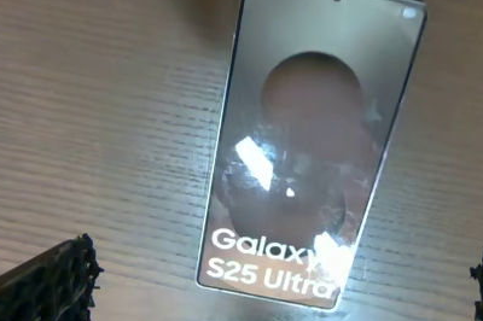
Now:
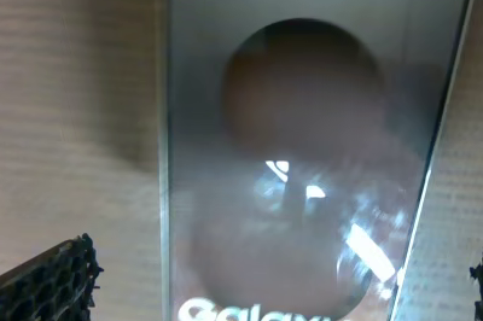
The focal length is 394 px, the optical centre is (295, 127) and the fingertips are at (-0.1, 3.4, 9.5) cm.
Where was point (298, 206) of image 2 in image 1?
[302, 168]
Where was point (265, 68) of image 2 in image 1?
[291, 77]
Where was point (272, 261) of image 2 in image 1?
[279, 204]
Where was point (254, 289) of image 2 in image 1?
[263, 224]
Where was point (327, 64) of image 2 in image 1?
[330, 81]
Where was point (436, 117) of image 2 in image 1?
[390, 121]
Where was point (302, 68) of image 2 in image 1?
[315, 82]
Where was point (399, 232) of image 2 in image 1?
[363, 191]
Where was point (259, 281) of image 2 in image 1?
[267, 219]
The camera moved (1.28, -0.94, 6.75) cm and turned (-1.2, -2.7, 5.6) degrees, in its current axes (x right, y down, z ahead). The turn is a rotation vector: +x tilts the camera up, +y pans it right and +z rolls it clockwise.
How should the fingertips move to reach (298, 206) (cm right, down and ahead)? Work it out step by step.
In image 1: (302, 168)
Lens distortion: small
With the camera's turn undone = (302, 168) rotated by (1.2, 2.7, -5.6) degrees = (324, 158)
Parallax in y = 158 − 206 = -48 px
Pixels from centre = 158 − 127 = 31 px
Depth = (focal length × move down − pixels from centre × move ahead) ÷ parallax = (394 × (-0.94) − 31 × 6.75) ÷ (-48) = (-370.36 − 209.25) ÷ (-48) = -579.61 ÷ (-48) = 12.1 cm
Right of the camera = (x − centre x) × depth ÷ focal length = (298 − 295) × 12.1 ÷ 394 = 0.1 cm
Down from the camera = (y − centre y) × depth ÷ focal length = (206 − 127) × 12.1 ÷ 394 = 2.4 cm
From the fingertips = (right, down, depth) − fingertips = (0.1, 2.4, 12.1) − (-0.1, 3.4, 9.5) = (0.2, -1.0, 2.6) cm
Between the fingers? no
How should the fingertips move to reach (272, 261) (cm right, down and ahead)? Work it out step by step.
In image 1: (279, 204)
Lens distortion: small
With the camera's turn undone = (279, 204) rotated by (1.2, 2.7, -5.6) degrees = (305, 196)
Parallax in y = 196 − 261 = -65 px
Pixels from centre = 196 − 127 = 69 px
Depth = (focal length × move down − pixels from centre × move ahead) ÷ parallax = (394 × (-0.94) − 69 × 6.75) ÷ (-65) = (-370.36 − 465.75) ÷ (-65) = -836.11 ÷ (-65) = 12.9 cm
Right of the camera = (x − centre x) × depth ÷ focal length = (272 − 295) × 12.9 ÷ 394 = -0.8 cm
Down from the camera = (y − centre y) × depth ÷ focal length = (261 − 127) × 12.9 ÷ 394 = 4.4 cm
From the fingertips = (right, down, depth) − fingertips = (-0.8, 4.4, 12.9) − (-0.1, 3.4, 9.5) = (-0.7, 1.0, 3.4) cm
Between the fingers? no
